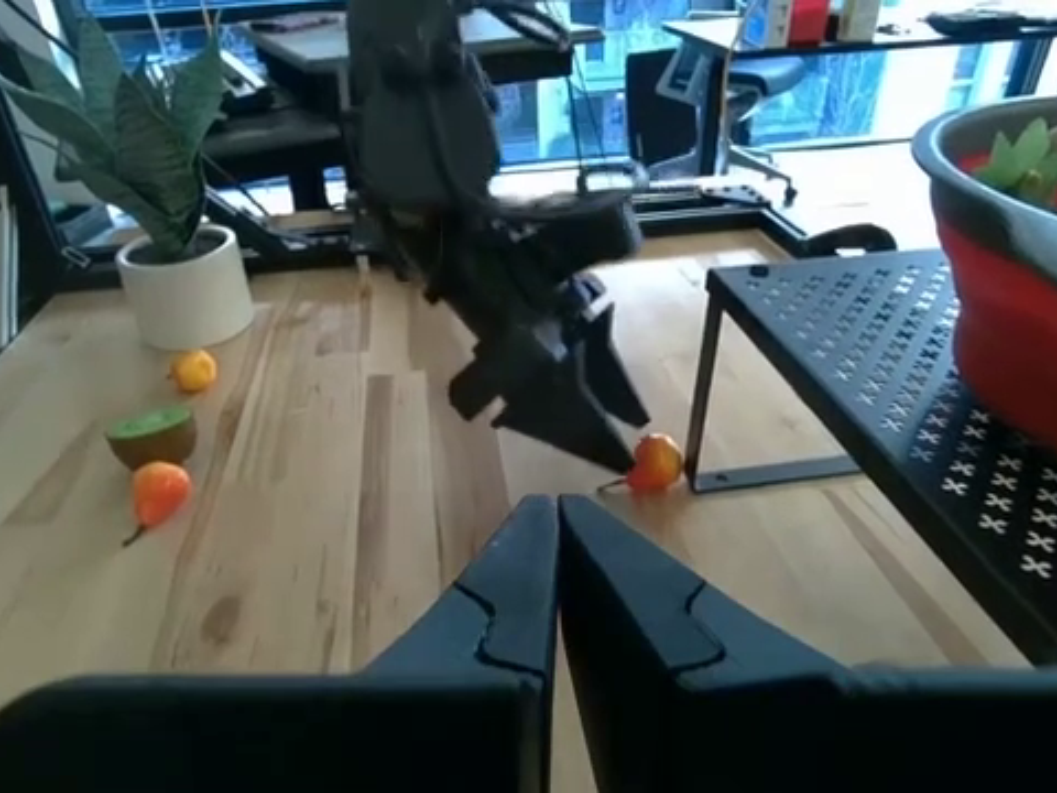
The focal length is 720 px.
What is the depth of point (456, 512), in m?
0.411
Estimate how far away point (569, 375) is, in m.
0.353
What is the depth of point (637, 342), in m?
0.568
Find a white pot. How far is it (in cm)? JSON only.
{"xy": [190, 298], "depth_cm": 57.3}
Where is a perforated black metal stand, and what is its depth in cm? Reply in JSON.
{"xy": [749, 476], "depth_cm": 42.2}
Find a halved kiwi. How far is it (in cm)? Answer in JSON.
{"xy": [157, 437], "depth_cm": 43.1}
